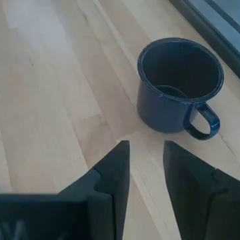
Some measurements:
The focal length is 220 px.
Planning a pinch grasp on the black mug located at (179, 79): how wide is it in mm? Say it as you would aloud.

Ninety-two millimetres.

Please report the distance between the lens and the black mug located at (179, 79). [mm] Say it as you would aloud.

Three hundred twenty-three millimetres.

